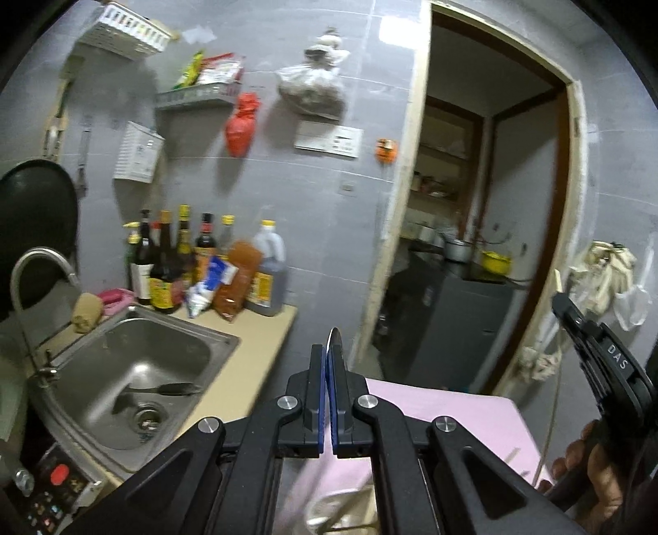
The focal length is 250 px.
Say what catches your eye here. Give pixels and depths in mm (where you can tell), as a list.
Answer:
- steel sink (136, 371): 512 mm
- pink cloth (452, 405): 456 mm
- beige counter (255, 350): 535 mm
- pale container (341, 510)
- thin metal utensil (332, 338)
- open doorway (485, 231): 1515 mm

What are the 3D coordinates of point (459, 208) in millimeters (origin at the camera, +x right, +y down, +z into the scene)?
(1074, -620, 1751)

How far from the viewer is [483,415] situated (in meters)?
0.43

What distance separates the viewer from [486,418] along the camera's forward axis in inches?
16.60

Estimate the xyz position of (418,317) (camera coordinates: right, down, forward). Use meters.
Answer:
(0.496, 0.161, 1.270)

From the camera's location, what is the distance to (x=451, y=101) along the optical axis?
1404 millimetres

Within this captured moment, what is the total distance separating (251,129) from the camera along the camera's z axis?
55.5cm

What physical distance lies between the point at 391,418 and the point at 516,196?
5.504ft

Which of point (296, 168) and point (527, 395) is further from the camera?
point (527, 395)

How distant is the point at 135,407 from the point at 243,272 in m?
0.46

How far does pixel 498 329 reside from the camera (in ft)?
3.77

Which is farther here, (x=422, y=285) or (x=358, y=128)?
(x=422, y=285)

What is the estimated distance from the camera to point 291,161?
2.059ft

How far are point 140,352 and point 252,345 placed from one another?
1.099 feet

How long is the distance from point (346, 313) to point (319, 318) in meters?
0.09

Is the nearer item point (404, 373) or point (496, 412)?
point (496, 412)

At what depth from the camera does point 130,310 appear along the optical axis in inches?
21.08

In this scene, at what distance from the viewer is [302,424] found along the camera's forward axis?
7.0cm
